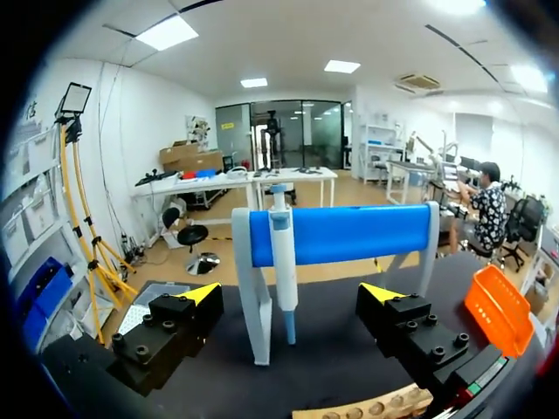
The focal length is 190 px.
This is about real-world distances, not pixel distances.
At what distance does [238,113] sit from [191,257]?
4.865 metres

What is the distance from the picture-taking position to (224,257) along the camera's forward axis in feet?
6.027

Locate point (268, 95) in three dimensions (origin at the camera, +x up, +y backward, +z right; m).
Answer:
(3.721, -4.691, -0.612)

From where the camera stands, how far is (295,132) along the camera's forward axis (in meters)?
5.231

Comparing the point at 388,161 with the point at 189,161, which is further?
the point at 388,161

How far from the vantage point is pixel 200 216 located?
2.790 metres

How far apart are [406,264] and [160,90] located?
4400 millimetres

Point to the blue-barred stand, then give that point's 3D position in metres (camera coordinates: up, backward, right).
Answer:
(349, 232), at (-0.017, -0.221, 0.075)

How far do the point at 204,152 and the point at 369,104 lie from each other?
14.211 ft

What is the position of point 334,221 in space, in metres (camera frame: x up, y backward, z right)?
(-0.003, -0.218, 0.055)

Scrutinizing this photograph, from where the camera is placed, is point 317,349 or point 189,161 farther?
point 189,161

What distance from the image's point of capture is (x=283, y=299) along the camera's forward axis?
0.202 m

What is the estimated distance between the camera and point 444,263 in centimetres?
45.2

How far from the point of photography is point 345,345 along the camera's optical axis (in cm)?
29.1

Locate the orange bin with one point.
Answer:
(498, 305)

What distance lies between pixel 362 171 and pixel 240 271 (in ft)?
15.462

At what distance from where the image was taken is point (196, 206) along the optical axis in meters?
2.988

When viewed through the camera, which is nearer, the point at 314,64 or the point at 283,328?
the point at 283,328

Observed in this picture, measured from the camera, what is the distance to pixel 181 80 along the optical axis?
2459 millimetres
